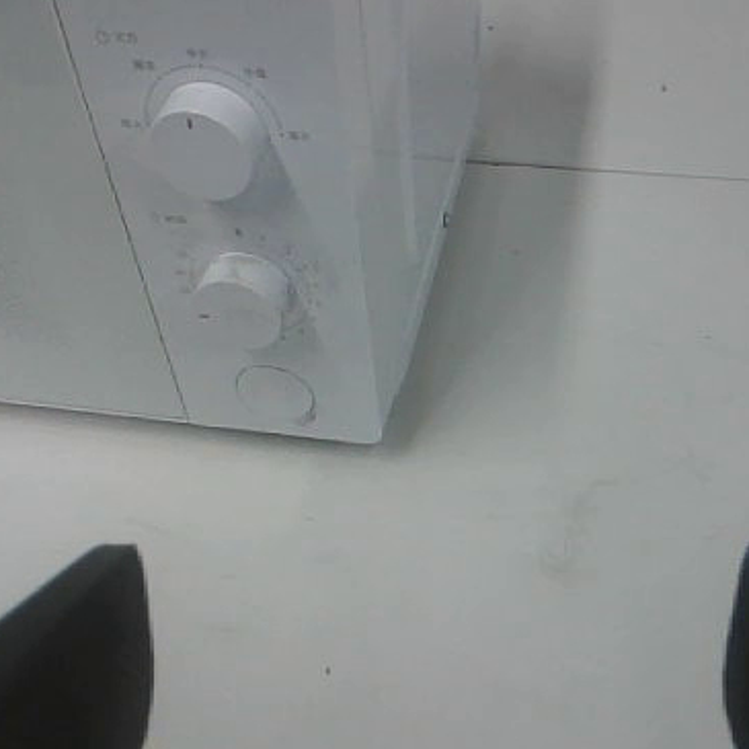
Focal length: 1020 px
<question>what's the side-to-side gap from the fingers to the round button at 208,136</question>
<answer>I need to move sideways to line up with the round button at 208,136, and the move is 6.9 cm left.</answer>
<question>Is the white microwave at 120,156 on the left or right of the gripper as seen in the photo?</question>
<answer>To center on the white microwave, the arm must translate left.</answer>
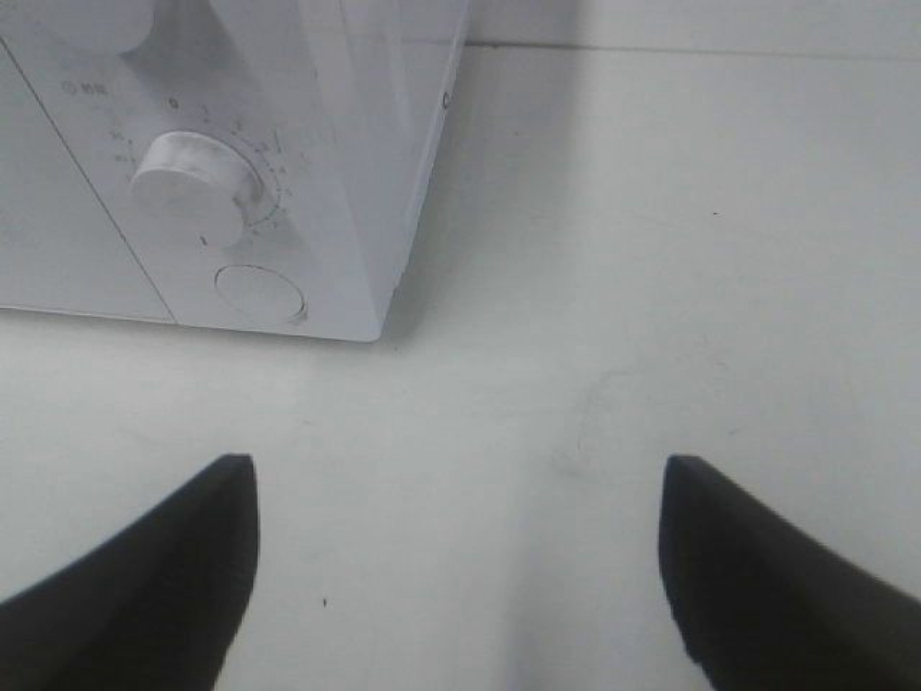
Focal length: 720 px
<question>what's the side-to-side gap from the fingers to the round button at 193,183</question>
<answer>I need to move sideways to line up with the round button at 193,183, and the move is 7.9 cm left.</answer>
